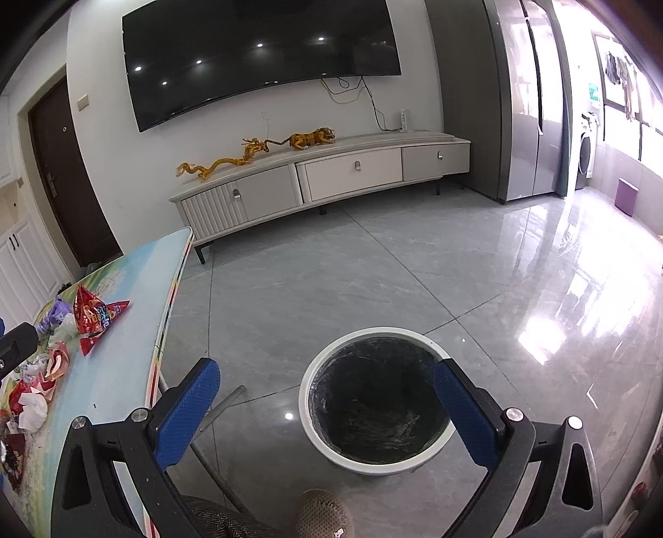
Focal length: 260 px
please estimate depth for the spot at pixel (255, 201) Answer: about 118.3 cm
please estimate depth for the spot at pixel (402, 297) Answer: about 87.9 cm
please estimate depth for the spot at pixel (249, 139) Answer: about 122.1 cm
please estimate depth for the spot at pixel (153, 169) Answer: about 110.9 cm
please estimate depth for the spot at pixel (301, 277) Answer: about 105.1 cm
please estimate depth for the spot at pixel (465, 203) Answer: about 138.4 cm
